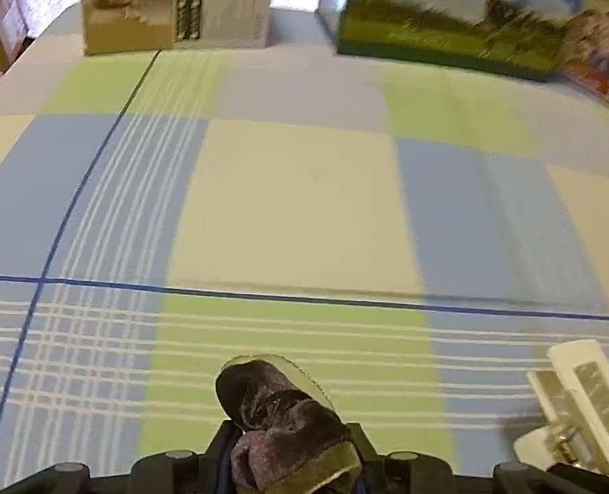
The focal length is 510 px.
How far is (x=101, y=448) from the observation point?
199 millimetres

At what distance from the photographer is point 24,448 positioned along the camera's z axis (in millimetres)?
191

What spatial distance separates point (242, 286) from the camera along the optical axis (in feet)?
0.91

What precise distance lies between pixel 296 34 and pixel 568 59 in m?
0.35

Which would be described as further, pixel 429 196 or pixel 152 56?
pixel 152 56

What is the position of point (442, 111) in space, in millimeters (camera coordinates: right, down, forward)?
(128, -129, 452)

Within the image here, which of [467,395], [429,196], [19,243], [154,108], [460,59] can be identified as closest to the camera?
[467,395]

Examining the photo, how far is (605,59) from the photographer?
54.2 centimetres

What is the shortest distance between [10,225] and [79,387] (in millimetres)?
132

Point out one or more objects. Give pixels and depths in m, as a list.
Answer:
- dark velvet scrunchie [287, 429]: 0.122 m
- checked worktop [307, 197]: 0.337 m

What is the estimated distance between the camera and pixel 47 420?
20.4cm

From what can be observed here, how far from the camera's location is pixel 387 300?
0.933 feet

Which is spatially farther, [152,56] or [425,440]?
[152,56]

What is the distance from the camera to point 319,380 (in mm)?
242

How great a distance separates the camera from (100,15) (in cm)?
41.6

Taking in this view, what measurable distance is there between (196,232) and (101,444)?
14.1 centimetres

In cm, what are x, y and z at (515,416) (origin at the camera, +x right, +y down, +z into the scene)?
(11.3, 8.7, 24.1)

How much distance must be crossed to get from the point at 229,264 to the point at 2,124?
245 mm
